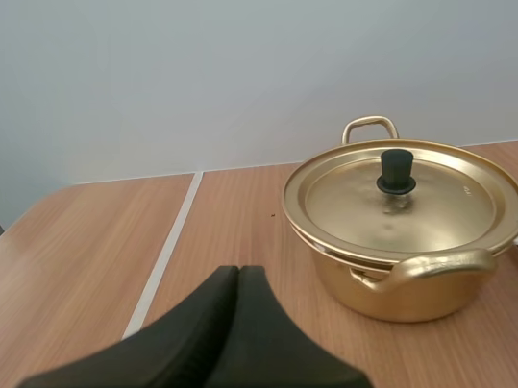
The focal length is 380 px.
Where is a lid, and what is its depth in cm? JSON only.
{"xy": [385, 201], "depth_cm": 26.3}
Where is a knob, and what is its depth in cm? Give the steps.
Pixel: (396, 181)
Opposite edges: (396, 149), (396, 194)
Size in pixels = 194 − 149 = 45 px
Real size ≈ 3.2 cm
Depth = focal length × real size ÷ size in pixels = 380 × 3.2 ÷ 45 = 27.0 cm
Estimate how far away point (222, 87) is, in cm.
45.0
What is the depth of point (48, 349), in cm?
28.1
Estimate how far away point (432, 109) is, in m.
0.455
